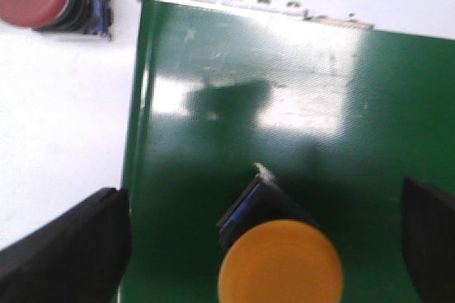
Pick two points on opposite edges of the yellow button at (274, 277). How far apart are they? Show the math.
True size ≈ 3.5 cm
Edge pixels: (219, 277), (342, 277)
Apparent size = 342 - 219 = 123 px
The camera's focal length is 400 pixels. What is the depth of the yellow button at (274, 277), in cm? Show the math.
Depth = focal length × true size / apparent size = 400 × 3.5 / 123 = 11.4 cm
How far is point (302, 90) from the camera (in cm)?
19.5
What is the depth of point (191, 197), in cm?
19.4
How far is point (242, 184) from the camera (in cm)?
19.6
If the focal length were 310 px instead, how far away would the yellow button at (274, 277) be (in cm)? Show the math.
Depth = focal length × true size / apparent size = 310 × 3.5 / 123 = 8.8 cm
